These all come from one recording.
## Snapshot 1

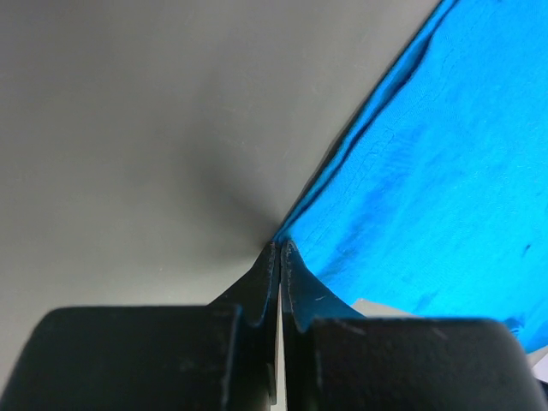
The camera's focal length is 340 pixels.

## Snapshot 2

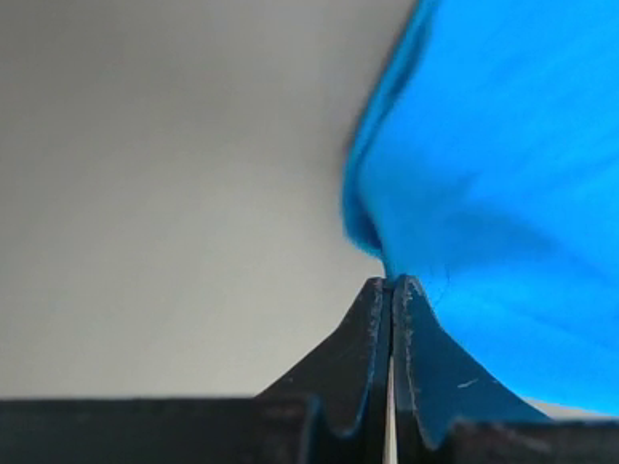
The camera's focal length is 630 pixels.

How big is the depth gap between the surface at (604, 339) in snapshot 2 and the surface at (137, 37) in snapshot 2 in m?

0.066

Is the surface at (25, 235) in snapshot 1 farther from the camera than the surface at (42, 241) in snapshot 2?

no

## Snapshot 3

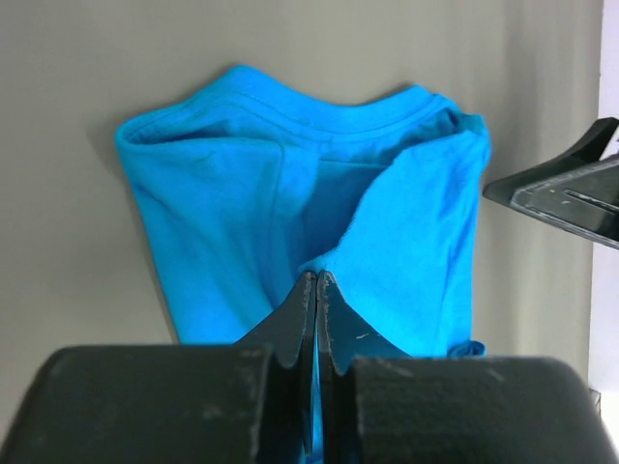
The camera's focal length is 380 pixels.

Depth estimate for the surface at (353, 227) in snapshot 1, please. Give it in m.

0.167

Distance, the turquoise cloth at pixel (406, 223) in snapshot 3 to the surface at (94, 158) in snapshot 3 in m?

0.180

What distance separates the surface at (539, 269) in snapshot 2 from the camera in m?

0.210

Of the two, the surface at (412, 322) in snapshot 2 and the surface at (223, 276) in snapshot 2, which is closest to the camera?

surface at (412, 322) in snapshot 2

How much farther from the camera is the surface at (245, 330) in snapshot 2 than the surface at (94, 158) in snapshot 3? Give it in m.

0.072

